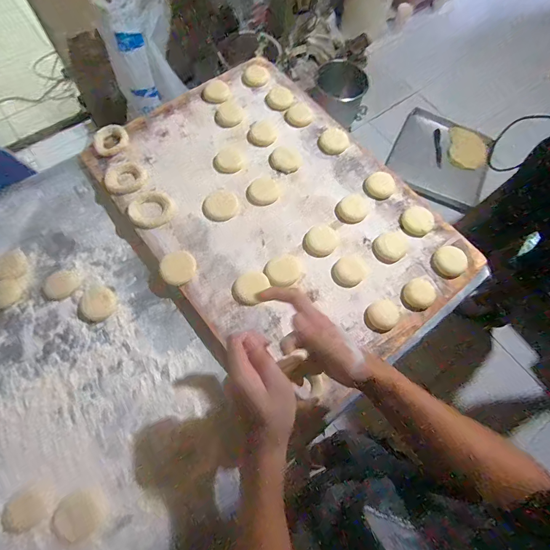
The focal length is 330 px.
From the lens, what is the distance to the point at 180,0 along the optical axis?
1.479 meters

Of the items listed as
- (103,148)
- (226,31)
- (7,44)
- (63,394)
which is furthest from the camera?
(7,44)

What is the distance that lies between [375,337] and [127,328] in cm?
38.2

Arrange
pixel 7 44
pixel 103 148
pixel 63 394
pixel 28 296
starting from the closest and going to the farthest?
pixel 63 394
pixel 28 296
pixel 103 148
pixel 7 44

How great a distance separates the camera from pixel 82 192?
0.597 meters

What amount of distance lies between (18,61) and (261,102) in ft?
7.400

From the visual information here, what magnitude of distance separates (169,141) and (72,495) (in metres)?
0.579

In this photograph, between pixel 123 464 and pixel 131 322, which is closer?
pixel 123 464

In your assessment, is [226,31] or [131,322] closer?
[131,322]

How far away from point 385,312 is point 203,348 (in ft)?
0.944

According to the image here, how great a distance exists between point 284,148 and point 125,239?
0.333 metres

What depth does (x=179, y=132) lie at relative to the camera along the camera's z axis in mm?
627

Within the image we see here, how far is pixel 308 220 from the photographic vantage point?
55.9 cm

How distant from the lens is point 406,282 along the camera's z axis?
52.8 centimetres

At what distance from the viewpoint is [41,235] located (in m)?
0.567

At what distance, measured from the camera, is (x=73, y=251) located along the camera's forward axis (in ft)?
1.833

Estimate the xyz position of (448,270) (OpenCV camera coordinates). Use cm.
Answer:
(28.3, -0.7, 53.7)

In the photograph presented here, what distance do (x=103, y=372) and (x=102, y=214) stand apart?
0.278m

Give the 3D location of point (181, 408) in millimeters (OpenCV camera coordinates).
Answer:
(-135, 192, 470)

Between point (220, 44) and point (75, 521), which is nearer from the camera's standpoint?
point (75, 521)

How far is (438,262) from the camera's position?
54.2cm

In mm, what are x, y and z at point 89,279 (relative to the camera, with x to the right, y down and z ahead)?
(-305, 6, 536)

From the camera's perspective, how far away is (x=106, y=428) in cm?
45.9
